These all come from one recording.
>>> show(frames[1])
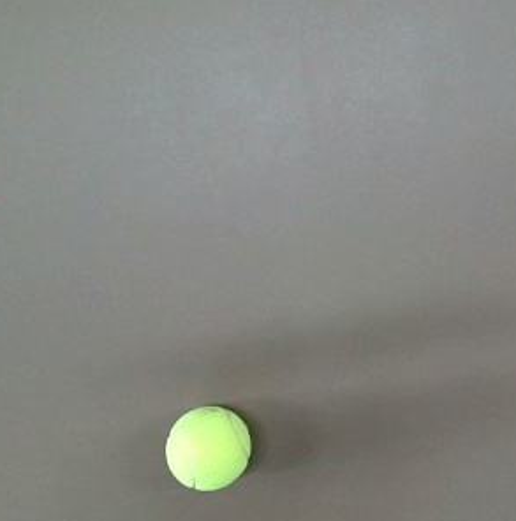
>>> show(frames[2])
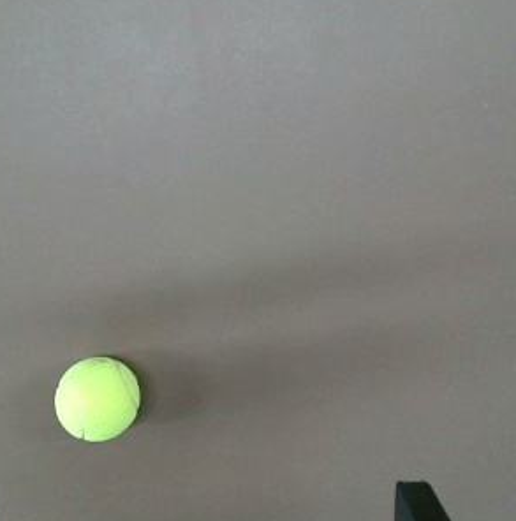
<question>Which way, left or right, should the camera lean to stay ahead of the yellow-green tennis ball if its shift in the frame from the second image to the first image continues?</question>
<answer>Right</answer>
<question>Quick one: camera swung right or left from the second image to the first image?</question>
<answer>Left</answer>
